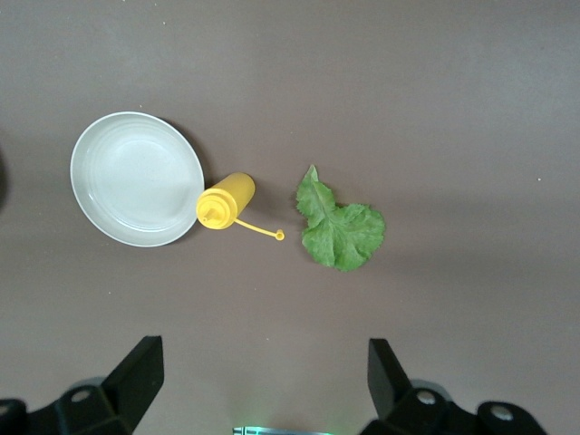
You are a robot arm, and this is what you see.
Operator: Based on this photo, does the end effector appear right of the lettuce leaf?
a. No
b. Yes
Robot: a
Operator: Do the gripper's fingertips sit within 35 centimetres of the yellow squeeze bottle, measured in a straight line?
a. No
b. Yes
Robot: b
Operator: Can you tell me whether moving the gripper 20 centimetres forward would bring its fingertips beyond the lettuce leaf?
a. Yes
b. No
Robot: b
